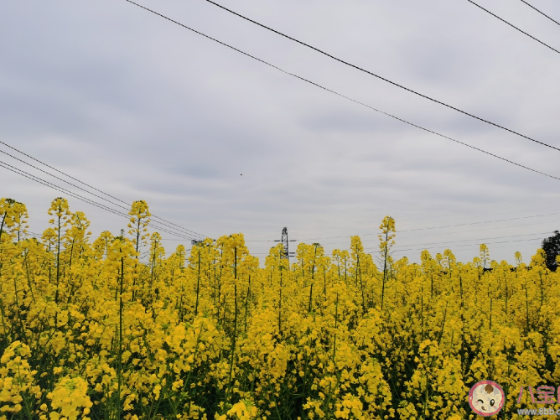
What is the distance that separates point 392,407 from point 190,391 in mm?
3353

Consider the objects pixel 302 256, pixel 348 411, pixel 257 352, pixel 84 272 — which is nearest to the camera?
pixel 348 411

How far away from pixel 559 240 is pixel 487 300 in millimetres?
35702

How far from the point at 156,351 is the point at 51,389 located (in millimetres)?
1288

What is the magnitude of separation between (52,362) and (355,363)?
403cm

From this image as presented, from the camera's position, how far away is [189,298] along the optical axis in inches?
286

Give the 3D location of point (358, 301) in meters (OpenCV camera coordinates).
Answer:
(1.77, 2.06, 8.34)

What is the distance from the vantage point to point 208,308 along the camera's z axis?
280 inches

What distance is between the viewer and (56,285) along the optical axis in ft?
23.6

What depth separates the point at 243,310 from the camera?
829 cm

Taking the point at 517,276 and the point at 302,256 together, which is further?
the point at 517,276

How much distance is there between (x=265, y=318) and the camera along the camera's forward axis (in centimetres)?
504

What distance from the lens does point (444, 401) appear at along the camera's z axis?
6.05 m

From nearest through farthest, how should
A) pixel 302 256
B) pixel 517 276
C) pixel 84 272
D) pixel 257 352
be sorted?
pixel 257 352 → pixel 84 272 → pixel 302 256 → pixel 517 276

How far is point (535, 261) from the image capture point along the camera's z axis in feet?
44.2

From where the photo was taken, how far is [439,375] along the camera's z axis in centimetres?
469

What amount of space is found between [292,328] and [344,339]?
1.66 m

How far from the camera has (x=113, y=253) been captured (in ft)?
13.0

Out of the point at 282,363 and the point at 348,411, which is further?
the point at 282,363

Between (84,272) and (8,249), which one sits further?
(84,272)

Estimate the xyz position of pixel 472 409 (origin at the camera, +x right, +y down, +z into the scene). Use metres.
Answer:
(2.60, 2.70, 4.99)

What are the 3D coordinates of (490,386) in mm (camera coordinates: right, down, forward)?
(3002, 2519, 5276)

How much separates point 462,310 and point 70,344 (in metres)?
7.51
